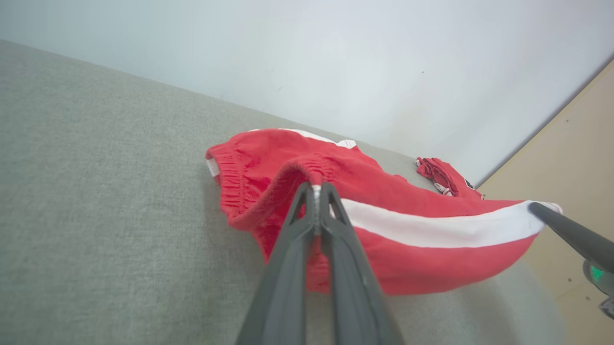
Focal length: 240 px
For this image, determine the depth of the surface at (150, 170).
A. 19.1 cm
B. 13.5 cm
A.
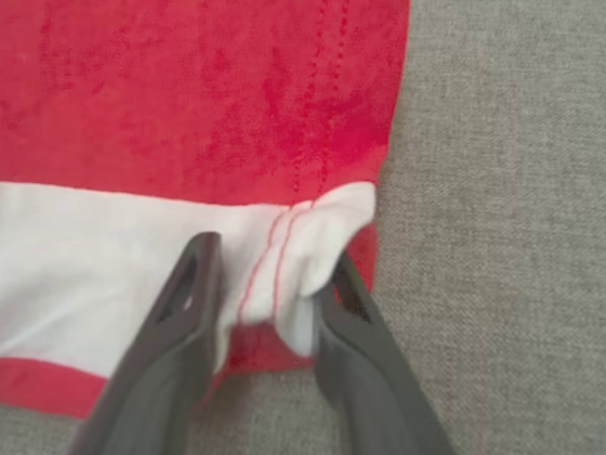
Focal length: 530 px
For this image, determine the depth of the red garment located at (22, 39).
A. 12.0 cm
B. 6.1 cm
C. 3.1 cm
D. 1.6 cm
A.
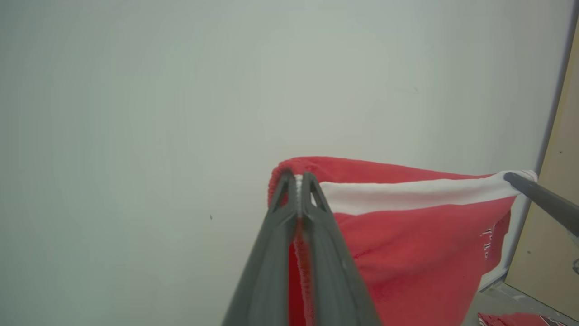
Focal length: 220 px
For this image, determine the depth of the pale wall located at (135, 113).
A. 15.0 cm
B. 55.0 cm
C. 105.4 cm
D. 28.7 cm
D.
